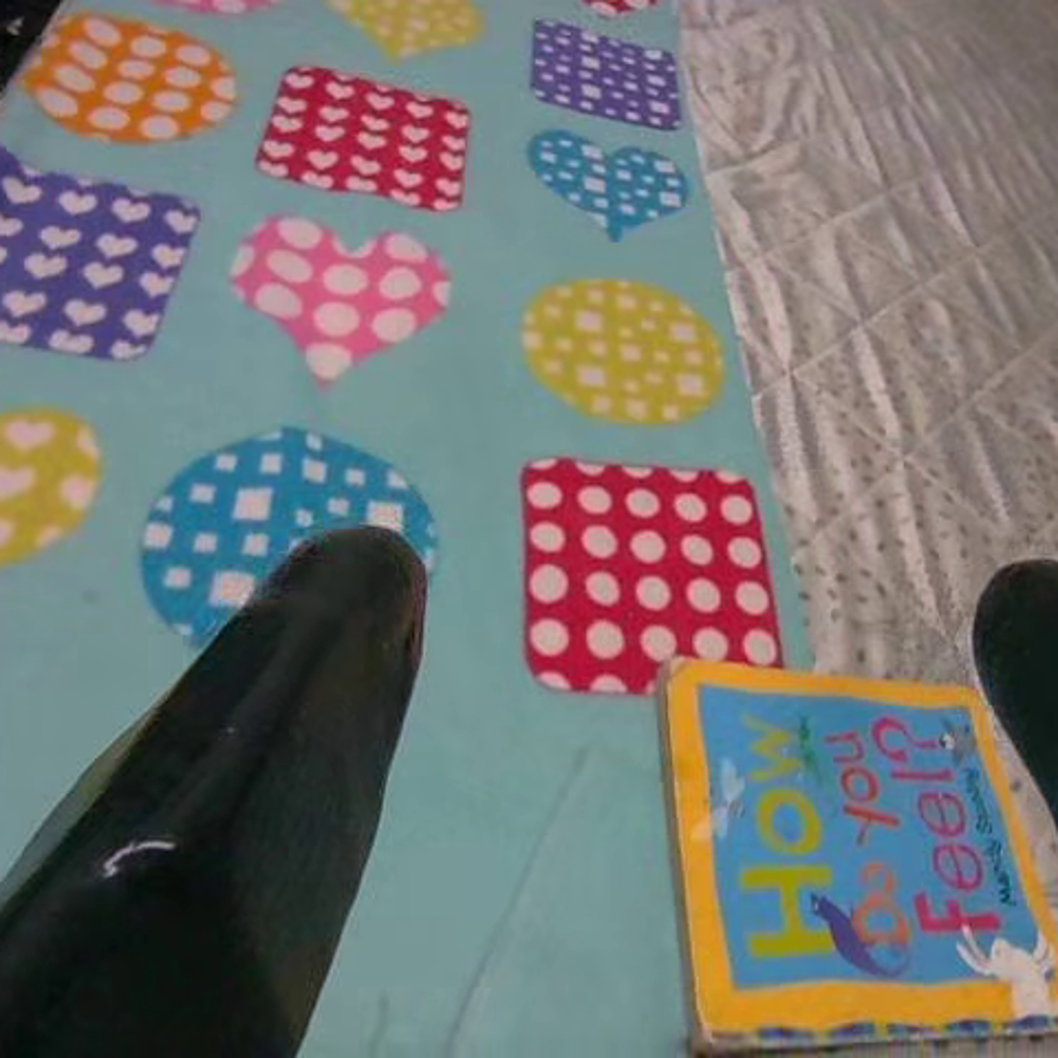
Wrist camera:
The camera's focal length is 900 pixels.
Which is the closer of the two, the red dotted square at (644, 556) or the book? the book
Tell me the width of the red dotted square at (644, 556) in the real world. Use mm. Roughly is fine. 136 millimetres
